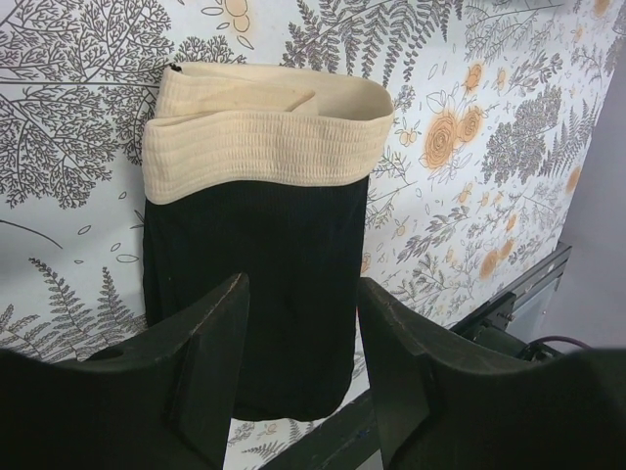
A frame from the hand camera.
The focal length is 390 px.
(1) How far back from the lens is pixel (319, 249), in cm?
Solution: 24.4cm
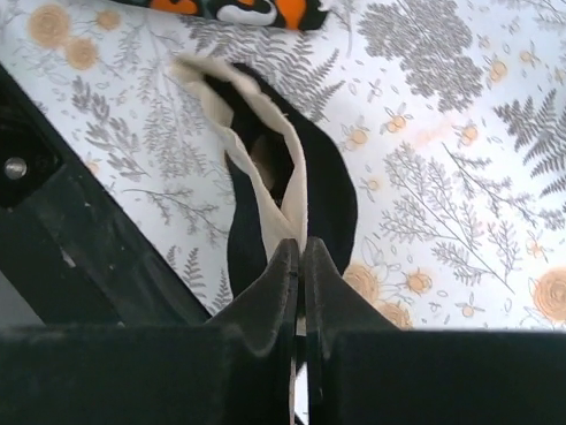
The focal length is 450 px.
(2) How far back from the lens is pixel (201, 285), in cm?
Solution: 39.9cm
